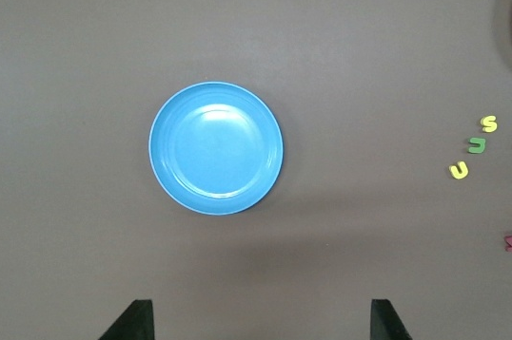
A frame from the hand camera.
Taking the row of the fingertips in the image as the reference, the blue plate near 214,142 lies above it.
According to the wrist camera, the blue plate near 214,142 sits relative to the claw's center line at 0.066 metres up.
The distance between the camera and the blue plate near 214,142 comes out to 0.560 metres.
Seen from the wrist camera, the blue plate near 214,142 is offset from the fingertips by 0.099 metres left.
